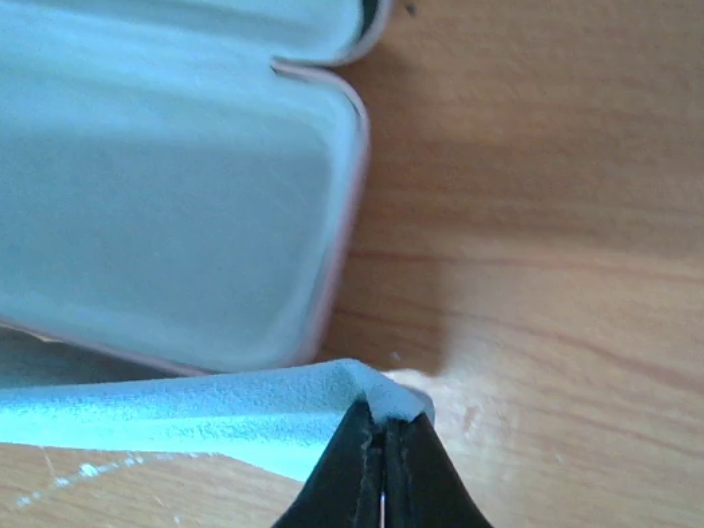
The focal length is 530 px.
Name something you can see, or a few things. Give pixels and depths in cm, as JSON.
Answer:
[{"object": "cloth", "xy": [148, 411], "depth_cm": 10.0}, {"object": "case", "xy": [122, 191], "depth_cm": 12.6}]

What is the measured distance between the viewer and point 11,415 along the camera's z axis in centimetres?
10.6

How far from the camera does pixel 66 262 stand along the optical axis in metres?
0.125

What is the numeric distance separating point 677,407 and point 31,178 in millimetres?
171

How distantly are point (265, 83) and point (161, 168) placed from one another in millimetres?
32

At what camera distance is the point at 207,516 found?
0.176 meters

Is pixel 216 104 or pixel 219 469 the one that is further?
pixel 219 469

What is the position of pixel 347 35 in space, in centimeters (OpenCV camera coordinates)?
(-0.1, -4.6, 10.5)

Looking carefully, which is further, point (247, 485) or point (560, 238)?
point (247, 485)

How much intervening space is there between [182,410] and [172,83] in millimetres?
75

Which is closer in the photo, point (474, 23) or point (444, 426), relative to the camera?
point (474, 23)

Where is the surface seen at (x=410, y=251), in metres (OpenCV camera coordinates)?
(0.015, -0.003, 0.133)

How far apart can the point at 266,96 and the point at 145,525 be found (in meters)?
0.150

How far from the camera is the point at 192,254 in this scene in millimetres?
120

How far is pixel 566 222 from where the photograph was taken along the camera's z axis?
0.123m

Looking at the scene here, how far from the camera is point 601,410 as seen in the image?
135mm

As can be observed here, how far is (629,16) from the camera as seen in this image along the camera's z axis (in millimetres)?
107

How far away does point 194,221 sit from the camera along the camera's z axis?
12.2 cm
